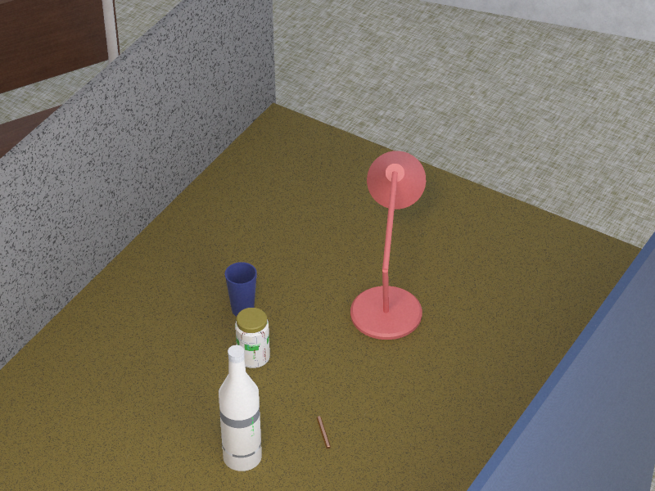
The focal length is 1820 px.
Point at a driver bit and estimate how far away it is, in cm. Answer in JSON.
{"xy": [323, 432], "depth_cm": 361.2}
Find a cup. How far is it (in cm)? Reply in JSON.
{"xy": [241, 286], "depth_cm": 377.6}
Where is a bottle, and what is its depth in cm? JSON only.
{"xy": [240, 415], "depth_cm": 344.0}
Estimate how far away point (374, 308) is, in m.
3.85
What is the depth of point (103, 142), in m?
3.77
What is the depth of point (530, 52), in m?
5.81
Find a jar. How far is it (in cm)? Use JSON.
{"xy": [253, 336], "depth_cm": 367.9}
